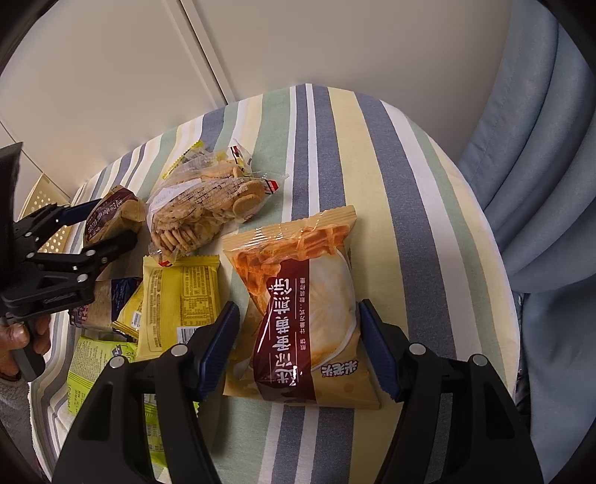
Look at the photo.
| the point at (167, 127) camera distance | 26 centimetres |
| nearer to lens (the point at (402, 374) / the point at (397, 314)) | The point at (402, 374) |
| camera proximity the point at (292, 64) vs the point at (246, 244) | The point at (246, 244) |
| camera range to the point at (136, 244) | 17 centimetres |
